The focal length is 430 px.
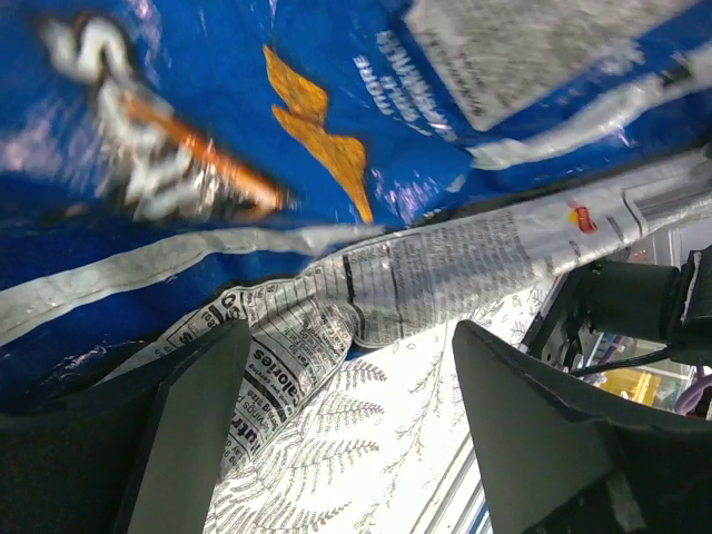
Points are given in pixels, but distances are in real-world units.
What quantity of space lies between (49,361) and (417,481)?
0.675 feet

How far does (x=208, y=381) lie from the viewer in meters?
0.112

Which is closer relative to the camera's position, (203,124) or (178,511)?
(178,511)

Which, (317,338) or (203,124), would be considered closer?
(203,124)

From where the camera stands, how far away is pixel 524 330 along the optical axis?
12.65 inches

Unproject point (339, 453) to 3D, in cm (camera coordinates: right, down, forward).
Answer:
(-0.9, 8.6, 20.6)

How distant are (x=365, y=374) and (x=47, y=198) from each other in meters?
0.149

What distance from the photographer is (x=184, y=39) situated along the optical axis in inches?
4.87

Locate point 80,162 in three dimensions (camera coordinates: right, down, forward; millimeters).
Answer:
(-74, -29, 113)

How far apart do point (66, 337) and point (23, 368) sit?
0.011m

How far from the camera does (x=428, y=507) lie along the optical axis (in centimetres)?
26.1

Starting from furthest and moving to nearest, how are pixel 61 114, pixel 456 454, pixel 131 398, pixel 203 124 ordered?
pixel 456 454 > pixel 203 124 > pixel 61 114 > pixel 131 398

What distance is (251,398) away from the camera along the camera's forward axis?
0.464ft

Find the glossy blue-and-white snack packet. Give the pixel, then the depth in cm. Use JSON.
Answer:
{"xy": [223, 132], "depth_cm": 13.6}

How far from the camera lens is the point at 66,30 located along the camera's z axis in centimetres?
10.7

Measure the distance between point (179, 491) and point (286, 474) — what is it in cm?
9.9

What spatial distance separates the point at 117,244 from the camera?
120 millimetres

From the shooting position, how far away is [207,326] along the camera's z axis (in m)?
0.134
